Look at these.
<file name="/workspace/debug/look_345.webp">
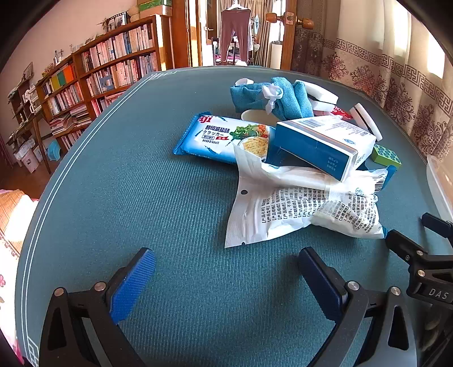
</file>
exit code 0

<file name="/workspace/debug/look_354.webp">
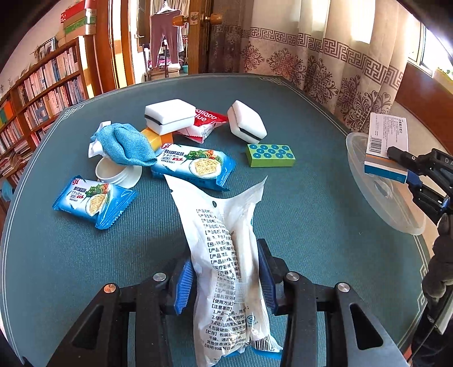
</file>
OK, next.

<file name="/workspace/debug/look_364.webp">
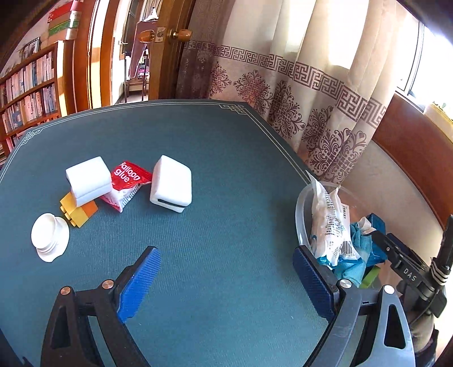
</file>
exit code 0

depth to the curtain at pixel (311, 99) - 12.0 inches
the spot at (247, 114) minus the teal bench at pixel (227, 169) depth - 7.0 inches
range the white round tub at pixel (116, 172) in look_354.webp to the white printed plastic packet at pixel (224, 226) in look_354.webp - 5.8 inches
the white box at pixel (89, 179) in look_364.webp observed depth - 5.7 inches
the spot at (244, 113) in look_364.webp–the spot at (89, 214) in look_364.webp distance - 17.8 inches
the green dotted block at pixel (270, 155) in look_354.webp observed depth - 8.3 inches
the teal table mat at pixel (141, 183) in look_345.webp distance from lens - 6.0 inches
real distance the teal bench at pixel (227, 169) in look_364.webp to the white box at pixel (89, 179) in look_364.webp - 8.2 inches
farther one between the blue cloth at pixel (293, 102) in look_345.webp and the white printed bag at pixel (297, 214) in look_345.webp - the blue cloth
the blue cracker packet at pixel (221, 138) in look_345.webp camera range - 6.1 inches
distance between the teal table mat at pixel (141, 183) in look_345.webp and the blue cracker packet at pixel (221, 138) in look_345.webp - 3.4 inches
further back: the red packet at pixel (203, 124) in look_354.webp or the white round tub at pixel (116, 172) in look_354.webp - the red packet
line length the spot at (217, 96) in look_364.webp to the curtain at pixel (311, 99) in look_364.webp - 16.0 inches
